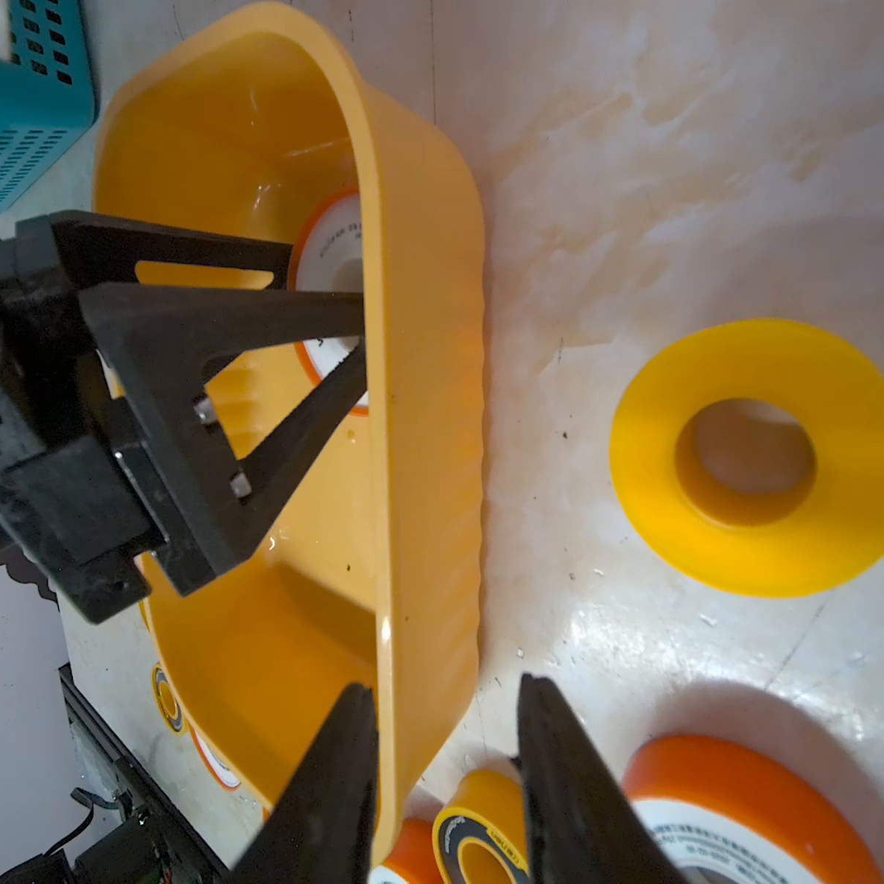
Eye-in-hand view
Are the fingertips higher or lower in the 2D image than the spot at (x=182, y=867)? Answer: The fingertips are higher in the 2D image.
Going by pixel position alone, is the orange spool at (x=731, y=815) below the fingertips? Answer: Yes.
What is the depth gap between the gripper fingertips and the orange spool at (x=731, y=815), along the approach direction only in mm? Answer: About 11 millimeters, forward only.
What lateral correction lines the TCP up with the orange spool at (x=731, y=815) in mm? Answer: For the orange spool at (x=731, y=815): 72 millimeters to the right.
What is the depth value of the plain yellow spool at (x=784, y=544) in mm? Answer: 108 millimeters, roughly.
